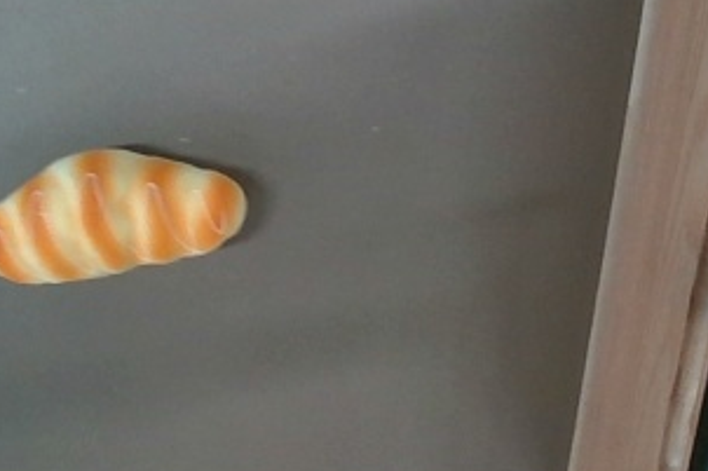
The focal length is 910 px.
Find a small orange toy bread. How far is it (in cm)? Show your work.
Location: (111, 212)
Edge pixels: (90, 151), (116, 272)
Apparent size = √((116 - 90)² + (272 - 151)²) = 124 px
Real size ≈ 6.0 cm
Distance from the camera = focal length × real size / apparent size = 910 × 6.0 / 124 = 44.0 cm
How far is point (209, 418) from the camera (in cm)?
50.8
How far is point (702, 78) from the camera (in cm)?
35.8
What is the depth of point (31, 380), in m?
0.50
